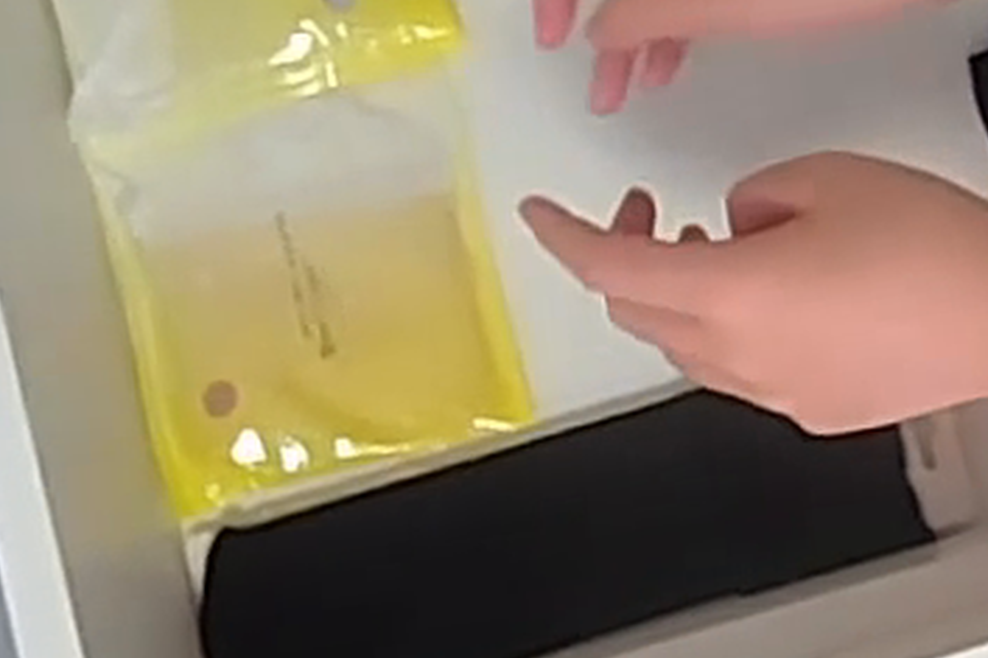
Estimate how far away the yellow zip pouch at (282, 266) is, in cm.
61.6
